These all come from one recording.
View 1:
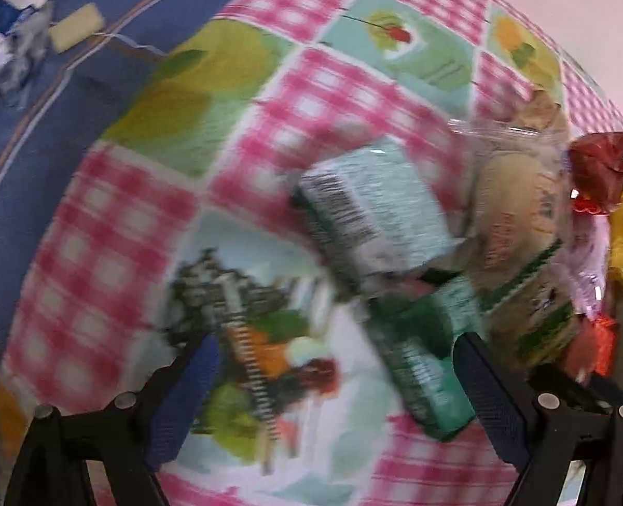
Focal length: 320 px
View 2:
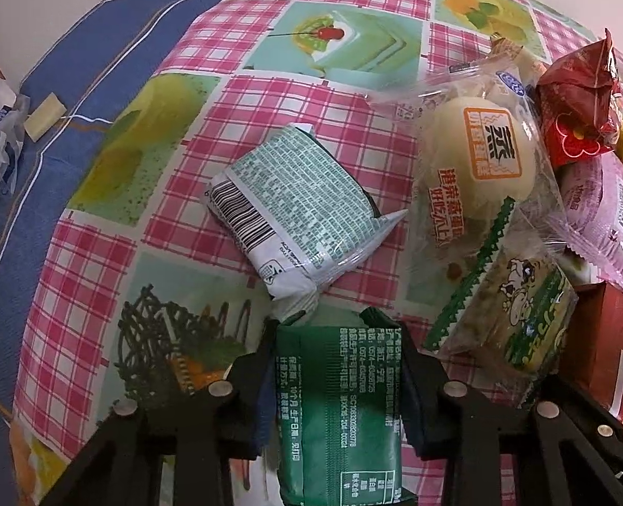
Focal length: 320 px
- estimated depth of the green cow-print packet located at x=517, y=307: 95 mm
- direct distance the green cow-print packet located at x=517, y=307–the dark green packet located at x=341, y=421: 73 mm
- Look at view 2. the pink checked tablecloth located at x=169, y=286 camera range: 137 mm
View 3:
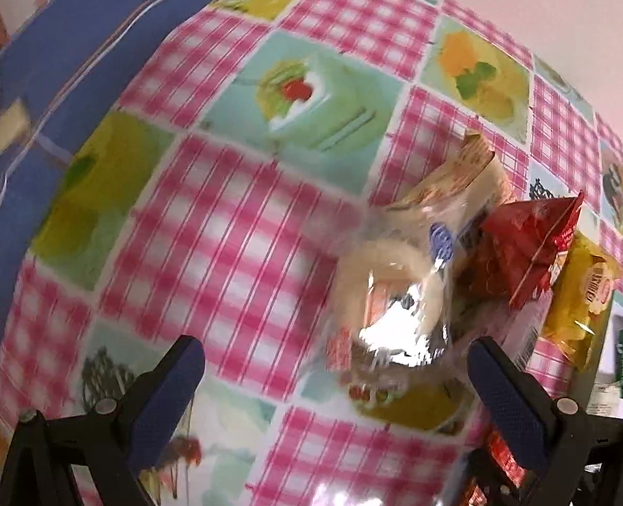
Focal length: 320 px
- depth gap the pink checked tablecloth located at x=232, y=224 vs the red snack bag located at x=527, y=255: 49 mm
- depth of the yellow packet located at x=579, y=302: 164 mm
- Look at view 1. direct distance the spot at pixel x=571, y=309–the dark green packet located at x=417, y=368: 100 mm
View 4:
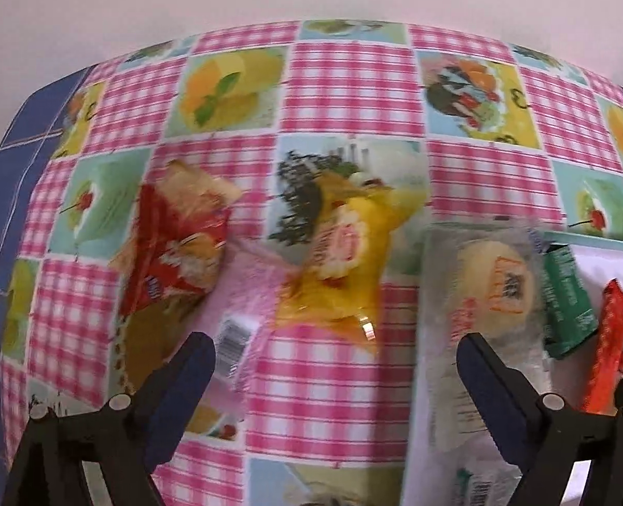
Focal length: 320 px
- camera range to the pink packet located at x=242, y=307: 182 mm
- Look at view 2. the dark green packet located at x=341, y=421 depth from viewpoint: 89 mm
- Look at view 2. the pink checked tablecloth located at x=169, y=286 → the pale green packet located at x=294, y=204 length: 71 mm
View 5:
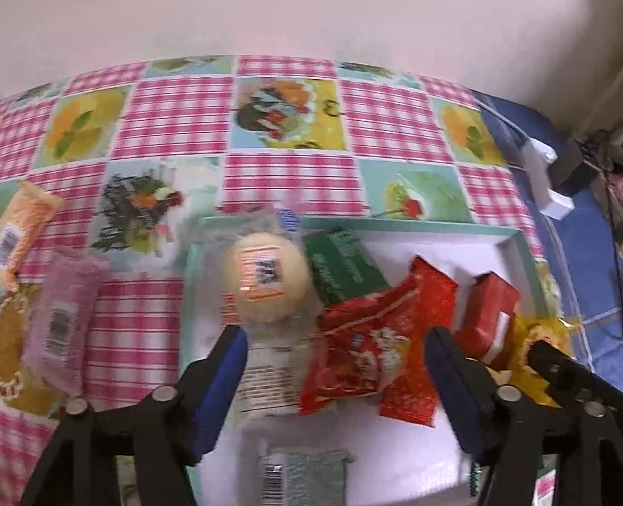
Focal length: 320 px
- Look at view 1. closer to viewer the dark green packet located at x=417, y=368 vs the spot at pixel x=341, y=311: the dark green packet located at x=417, y=368
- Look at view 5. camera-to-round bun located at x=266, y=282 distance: 189 mm
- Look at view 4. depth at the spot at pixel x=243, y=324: 179 mm
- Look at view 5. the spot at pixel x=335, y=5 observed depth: 306 mm
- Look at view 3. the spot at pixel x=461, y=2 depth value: 255 mm
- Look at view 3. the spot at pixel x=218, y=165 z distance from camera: 184 mm
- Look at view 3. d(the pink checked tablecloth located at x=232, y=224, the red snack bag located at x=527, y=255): 159 mm
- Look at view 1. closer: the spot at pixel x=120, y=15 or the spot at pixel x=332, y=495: the spot at pixel x=332, y=495
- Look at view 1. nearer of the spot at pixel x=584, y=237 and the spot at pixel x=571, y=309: the spot at pixel x=571, y=309
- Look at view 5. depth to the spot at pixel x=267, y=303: 188 mm
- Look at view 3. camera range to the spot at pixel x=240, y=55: 203 mm
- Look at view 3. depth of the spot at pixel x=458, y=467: 168 mm
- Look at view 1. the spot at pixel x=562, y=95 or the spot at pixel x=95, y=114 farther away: the spot at pixel x=562, y=95
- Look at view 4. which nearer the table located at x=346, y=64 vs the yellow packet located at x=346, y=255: the yellow packet
